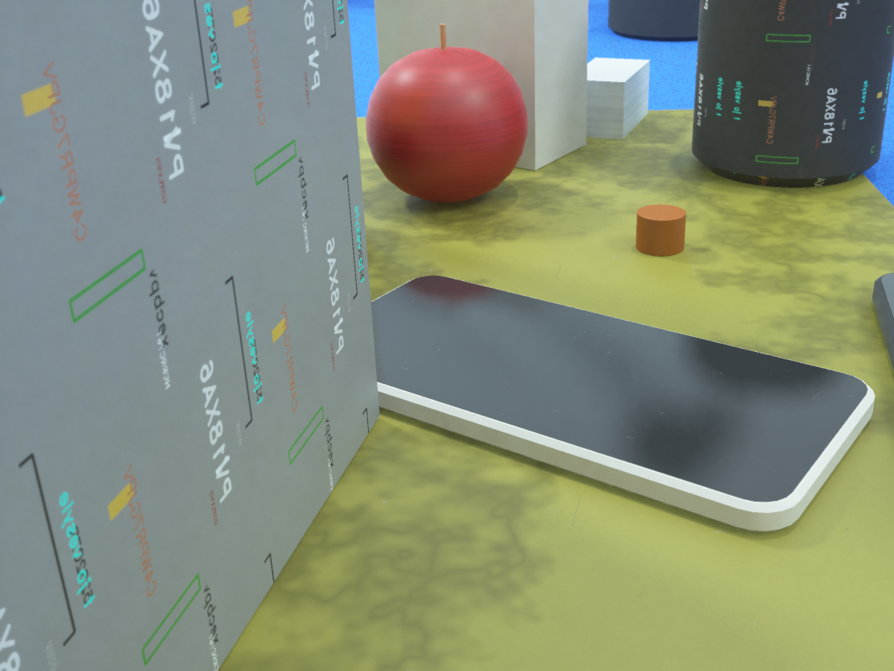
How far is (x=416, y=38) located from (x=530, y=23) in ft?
0.210

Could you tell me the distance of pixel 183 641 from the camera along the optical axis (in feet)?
0.658

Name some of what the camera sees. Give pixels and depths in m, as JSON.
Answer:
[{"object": "phone", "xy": [617, 399], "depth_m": 0.292}]

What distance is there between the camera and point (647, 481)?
0.855ft

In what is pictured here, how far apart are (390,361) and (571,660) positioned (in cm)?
12.5

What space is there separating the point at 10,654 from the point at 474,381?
0.172 metres

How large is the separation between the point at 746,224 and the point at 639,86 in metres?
0.161

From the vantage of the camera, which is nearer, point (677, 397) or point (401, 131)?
point (677, 397)

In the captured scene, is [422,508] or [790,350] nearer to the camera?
[422,508]

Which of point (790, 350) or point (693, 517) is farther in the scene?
point (790, 350)

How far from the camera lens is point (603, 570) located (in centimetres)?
24.0

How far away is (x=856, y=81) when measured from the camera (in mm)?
448

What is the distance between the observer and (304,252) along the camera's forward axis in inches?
9.54

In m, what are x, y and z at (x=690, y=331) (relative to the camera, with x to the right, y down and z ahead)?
(0.078, -0.001, 0.347)

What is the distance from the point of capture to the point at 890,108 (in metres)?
0.594

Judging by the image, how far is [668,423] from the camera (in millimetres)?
280

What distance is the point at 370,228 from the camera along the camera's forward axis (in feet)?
1.464

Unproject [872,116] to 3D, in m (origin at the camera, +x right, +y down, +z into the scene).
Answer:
(0.181, -0.093, 0.461)
